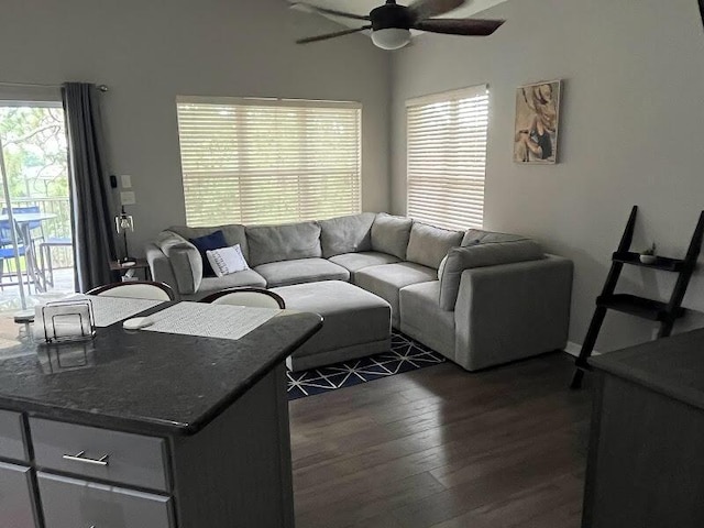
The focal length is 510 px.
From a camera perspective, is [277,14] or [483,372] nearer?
[483,372]

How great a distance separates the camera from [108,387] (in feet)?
4.30

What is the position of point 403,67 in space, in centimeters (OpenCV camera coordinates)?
(57, -218, 564)

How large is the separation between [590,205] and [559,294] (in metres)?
0.68

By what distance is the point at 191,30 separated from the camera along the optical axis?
15.8 ft

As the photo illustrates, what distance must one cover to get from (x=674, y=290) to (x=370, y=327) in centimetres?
195

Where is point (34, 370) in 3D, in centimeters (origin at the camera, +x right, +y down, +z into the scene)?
(-89, 30, 143)

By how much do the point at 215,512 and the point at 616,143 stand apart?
3.30 m

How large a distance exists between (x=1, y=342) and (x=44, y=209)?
4.18 metres

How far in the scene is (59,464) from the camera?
1.31 meters

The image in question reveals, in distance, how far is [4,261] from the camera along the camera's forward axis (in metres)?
4.79

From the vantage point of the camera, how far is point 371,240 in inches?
226

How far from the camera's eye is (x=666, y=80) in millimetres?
3062

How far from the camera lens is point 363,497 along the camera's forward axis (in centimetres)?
230

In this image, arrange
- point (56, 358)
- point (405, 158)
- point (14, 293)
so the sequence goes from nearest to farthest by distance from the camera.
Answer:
point (56, 358) < point (14, 293) < point (405, 158)

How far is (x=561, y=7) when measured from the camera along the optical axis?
146 inches

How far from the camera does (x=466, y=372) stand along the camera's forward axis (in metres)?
3.57

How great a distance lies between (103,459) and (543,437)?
90.2 inches

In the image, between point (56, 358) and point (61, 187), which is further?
point (61, 187)

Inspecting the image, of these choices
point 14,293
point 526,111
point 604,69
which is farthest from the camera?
point 14,293

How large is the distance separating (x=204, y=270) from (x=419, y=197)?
2.48 m

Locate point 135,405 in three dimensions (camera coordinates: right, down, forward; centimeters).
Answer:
(-52, 34, 121)
